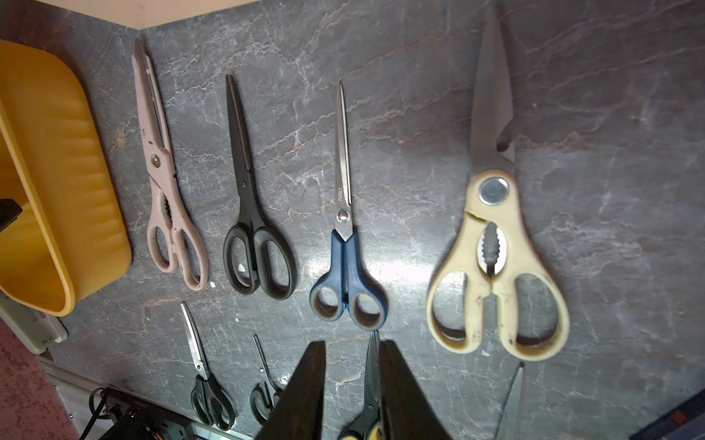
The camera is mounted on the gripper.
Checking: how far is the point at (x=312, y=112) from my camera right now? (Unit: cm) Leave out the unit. 17.4
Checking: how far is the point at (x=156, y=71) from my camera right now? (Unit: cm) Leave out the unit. 20.7
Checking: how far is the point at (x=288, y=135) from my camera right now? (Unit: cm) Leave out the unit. 18.5
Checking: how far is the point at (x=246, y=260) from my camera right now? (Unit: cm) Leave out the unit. 23.7
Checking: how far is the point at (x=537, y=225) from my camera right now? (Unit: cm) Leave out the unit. 15.0
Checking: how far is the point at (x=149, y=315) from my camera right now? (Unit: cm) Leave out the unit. 31.9
